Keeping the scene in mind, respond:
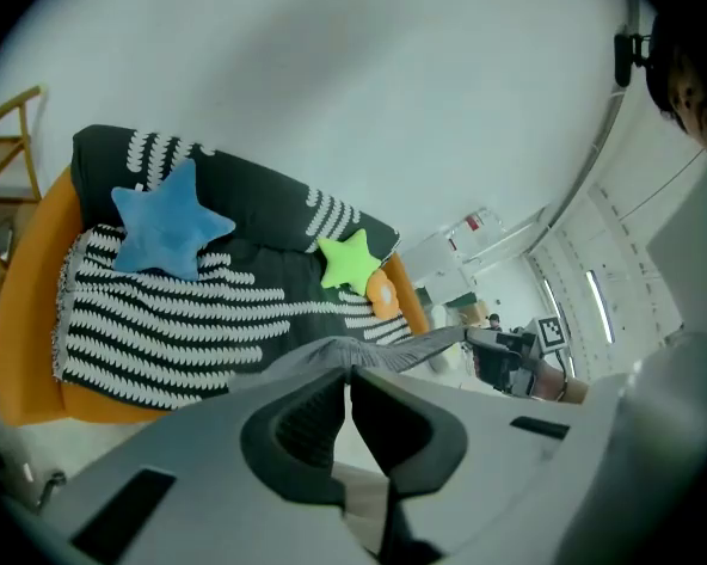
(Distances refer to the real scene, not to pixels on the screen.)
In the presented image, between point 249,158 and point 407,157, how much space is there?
61.4 cm

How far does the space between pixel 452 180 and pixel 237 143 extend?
1.03 meters

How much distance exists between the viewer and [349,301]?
92.6 cm

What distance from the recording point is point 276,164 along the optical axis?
0.51 m

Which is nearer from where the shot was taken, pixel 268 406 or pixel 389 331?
pixel 268 406

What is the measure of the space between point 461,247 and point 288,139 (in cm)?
139.4

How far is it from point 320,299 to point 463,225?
4.155ft

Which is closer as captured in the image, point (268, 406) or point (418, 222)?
point (268, 406)

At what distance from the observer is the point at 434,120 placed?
0.50 metres

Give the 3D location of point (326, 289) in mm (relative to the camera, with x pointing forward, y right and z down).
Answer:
(843, -128, 34)

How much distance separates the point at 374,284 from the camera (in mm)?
1004

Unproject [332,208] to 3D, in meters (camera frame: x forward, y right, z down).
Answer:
(0.731, -0.089, -0.320)

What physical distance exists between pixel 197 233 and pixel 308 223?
1.393ft

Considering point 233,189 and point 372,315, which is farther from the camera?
point 372,315

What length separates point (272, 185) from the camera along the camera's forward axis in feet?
1.74

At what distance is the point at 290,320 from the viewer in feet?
2.11

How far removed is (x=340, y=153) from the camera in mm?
554

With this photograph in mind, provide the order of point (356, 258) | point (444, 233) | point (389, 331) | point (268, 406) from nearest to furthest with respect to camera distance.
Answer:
point (268, 406) < point (356, 258) < point (389, 331) < point (444, 233)

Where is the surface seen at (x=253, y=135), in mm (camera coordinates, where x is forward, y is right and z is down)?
(390, -290, -433)

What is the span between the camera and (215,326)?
44.8 centimetres

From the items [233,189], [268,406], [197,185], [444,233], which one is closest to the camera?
[268,406]

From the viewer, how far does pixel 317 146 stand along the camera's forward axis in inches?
19.75

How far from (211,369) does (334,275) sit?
24.31 inches
